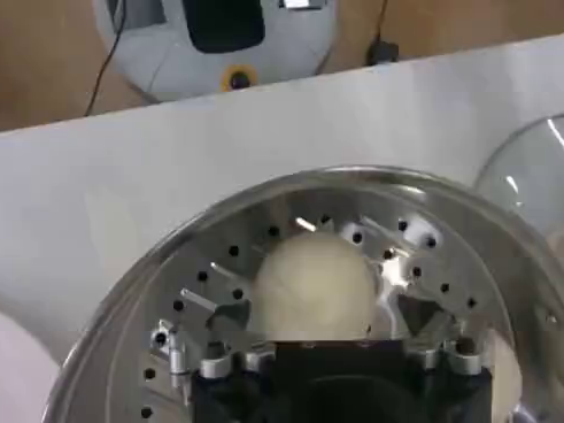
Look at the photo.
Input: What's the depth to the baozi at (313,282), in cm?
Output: Somewhere near 20.4 cm.
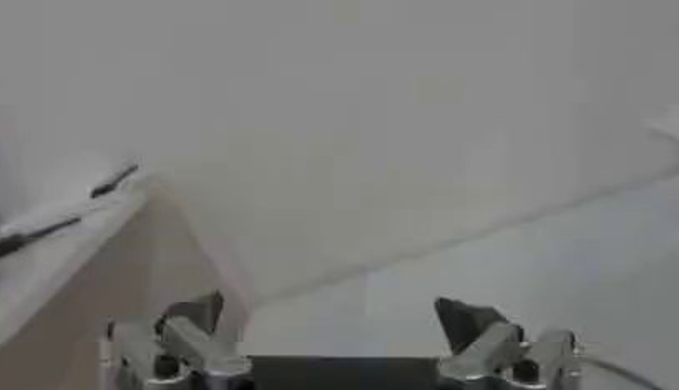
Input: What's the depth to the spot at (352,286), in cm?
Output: Somewhere near 68.8 cm.
